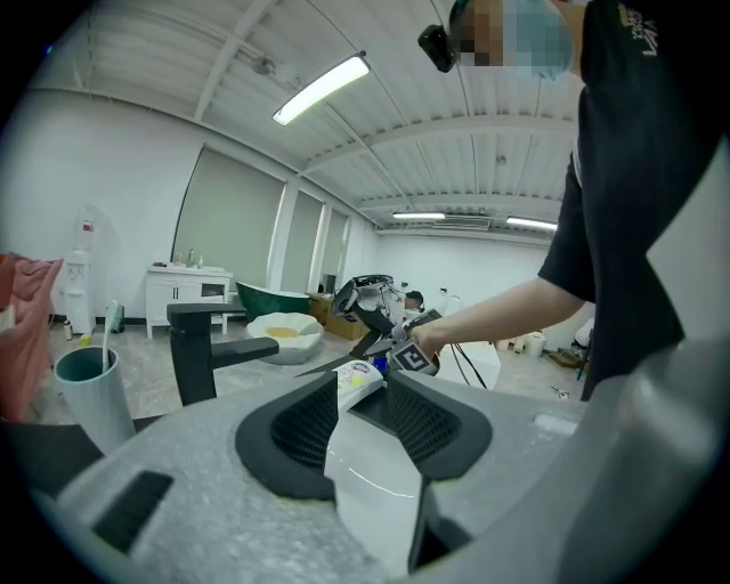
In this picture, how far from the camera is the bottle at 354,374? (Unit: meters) 0.317 m.
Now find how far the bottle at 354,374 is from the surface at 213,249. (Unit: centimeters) 289.7 cm.
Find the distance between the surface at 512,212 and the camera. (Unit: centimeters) 284.5 cm.
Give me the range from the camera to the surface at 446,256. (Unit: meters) 4.414 m.
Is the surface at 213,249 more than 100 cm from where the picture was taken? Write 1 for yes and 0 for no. 1
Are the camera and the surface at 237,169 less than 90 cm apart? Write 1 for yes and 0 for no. 0
